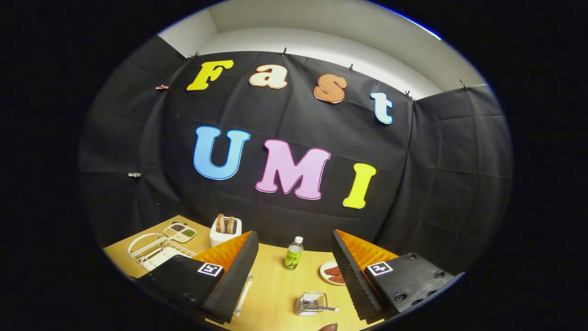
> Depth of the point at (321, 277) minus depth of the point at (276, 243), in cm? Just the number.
-30.8
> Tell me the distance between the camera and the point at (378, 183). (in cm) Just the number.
84.5
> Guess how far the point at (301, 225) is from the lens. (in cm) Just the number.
79.6
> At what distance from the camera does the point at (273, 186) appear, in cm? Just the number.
75.8
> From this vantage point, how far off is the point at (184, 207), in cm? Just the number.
70.1
